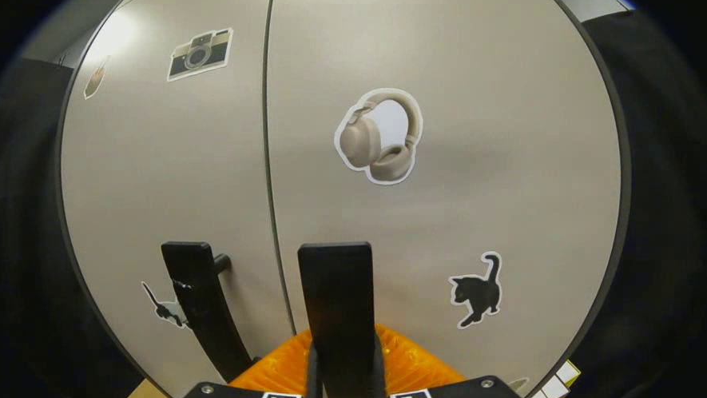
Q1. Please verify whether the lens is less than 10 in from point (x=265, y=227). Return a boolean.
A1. true

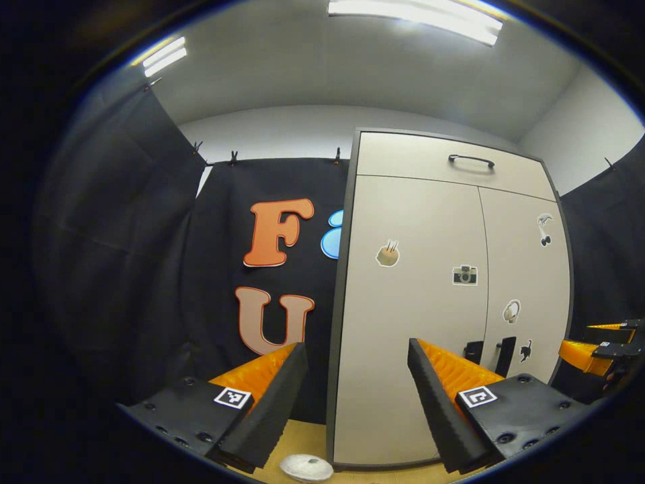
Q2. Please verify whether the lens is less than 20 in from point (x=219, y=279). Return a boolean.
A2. false

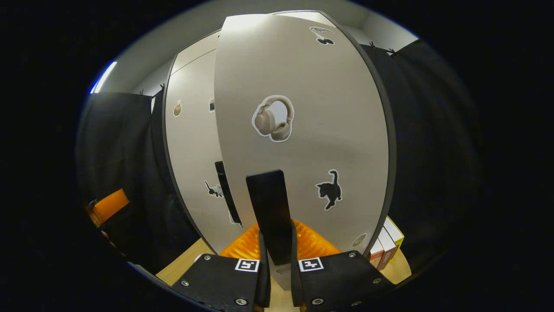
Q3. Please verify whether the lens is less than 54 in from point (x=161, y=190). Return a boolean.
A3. true

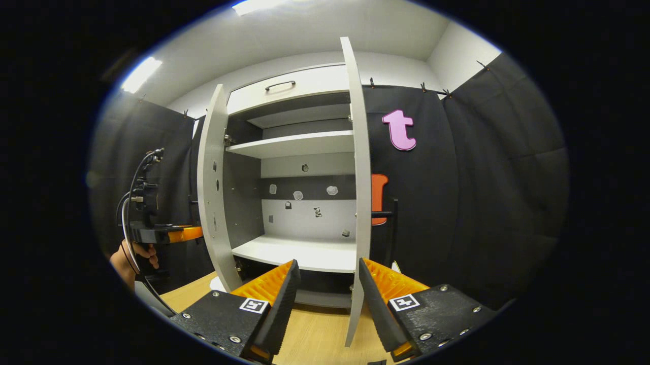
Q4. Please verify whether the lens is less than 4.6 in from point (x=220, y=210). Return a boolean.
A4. false

